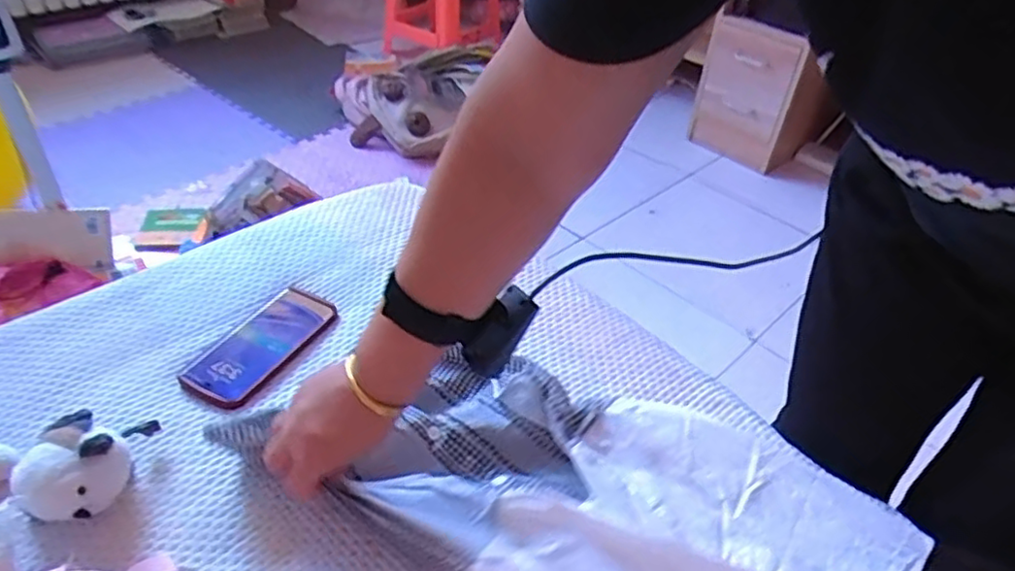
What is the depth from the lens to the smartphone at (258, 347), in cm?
70.8
